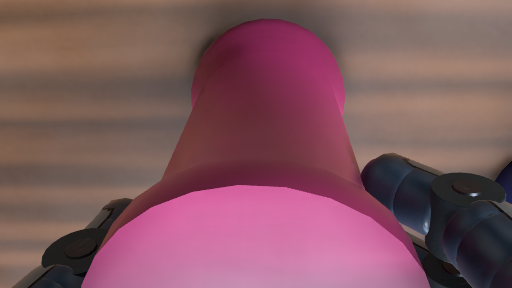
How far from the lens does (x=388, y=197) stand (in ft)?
0.333

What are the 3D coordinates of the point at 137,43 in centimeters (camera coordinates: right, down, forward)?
(-4.8, -4.1, 19.4)

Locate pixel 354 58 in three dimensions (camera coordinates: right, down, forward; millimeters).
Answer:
(40, -34, 193)

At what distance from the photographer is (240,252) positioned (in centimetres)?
7.5

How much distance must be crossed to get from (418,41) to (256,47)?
0.068 m

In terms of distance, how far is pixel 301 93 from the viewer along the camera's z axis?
12.8 centimetres

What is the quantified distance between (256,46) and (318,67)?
0.023 m

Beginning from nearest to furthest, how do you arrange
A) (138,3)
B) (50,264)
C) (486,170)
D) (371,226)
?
(371,226)
(50,264)
(138,3)
(486,170)

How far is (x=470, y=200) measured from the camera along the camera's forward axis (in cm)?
8.9

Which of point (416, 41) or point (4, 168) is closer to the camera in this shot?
point (416, 41)

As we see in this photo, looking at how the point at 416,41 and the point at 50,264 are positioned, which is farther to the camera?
the point at 416,41

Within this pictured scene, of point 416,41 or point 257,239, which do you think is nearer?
point 257,239

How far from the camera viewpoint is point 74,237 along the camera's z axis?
0.101 m

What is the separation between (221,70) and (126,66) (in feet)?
0.196

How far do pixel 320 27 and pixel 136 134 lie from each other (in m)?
0.092

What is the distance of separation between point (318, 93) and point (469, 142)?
10.3 cm

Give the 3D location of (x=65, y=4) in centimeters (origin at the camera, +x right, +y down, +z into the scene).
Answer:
(-7.5, -5.5, 18.9)

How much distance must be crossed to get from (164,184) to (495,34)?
16.1 centimetres

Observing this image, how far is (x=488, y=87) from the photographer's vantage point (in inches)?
7.71

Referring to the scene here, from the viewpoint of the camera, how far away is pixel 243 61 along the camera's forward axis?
15.3cm

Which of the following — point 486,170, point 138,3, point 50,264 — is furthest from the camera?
point 486,170

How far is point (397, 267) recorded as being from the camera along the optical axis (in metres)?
0.075

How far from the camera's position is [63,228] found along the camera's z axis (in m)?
0.235
